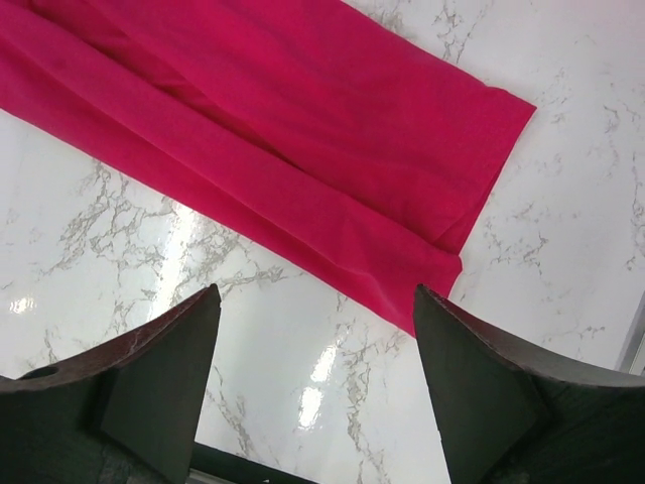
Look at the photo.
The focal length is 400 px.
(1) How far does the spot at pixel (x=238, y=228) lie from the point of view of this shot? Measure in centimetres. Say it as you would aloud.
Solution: thirty-one centimetres
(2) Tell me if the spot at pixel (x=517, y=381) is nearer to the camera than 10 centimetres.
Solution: yes
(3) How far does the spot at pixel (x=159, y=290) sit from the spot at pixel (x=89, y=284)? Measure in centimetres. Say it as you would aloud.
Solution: six centimetres
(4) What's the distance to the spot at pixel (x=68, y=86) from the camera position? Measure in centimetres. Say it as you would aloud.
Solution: thirty centimetres
